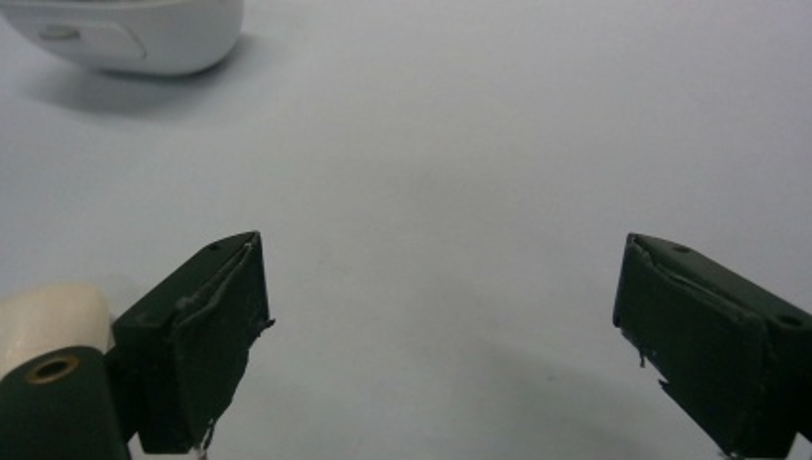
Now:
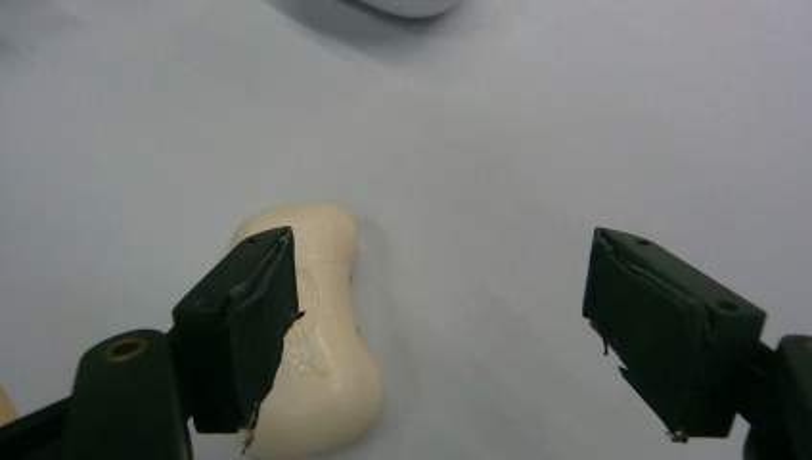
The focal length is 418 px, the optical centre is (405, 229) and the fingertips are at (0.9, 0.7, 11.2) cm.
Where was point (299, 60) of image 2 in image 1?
[67, 143]
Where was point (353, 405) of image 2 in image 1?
out of view
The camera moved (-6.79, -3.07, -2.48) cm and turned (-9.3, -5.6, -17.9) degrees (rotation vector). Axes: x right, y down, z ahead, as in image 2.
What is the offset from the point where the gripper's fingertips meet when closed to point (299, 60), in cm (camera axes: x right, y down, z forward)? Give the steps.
In image 1: (67, 143)
Lens distortion: small
With the camera's turn undone = (67, 143) rotated by (9.3, 5.6, 17.9) degrees = (162, -17)
Disparity in x = 162 - 299 = -137 px
Pixels from centre = 162 - 405 = -243 px
Depth = (focal length * move right - pixels from centre * move ahead) / disparity = (418 * (-6.79) - (-243) * (-2.48)) / (-137) = (-2838.22 - 602.64) / (-137) = -3440.86 / (-137) = 25.1 cm
Right of the camera = (x - centre x) * depth / focal length = (299 - 405) * 25.1 / 418 = -6.4 cm
Down from the camera = (y - centre y) * depth / focal length = (60 - 229) * 25.1 / 418 = -10.1 cm
From the fingertips = (right, down, depth) - fingertips = (-6.4, -10.1, 25.1) - (0.9, 0.7, 11.2) = (-7.3, -10.8, 13.9) cm
Would the fingertips close on that exact spot? no
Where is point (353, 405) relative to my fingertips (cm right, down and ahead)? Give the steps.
In image 1: out of view, so can't triangulate
Depth by eye ~ 13.3 cm
Right of the camera = (x - centre x) * depth / focal length = (353 - 405) * 13.3 / 418 = -1.7 cm
Down from the camera = (y - centre y) * depth / focal length = (405 - 229) * 13.3 / 418 = 5.6 cm
From the fingertips = (right, down, depth) - fingertips = (-1.7, 5.6, 13.3) - (0.9, 0.7, 11.2) = (-2.6, 4.9, 2.1) cm
Would the fingertips close on that exact spot? no
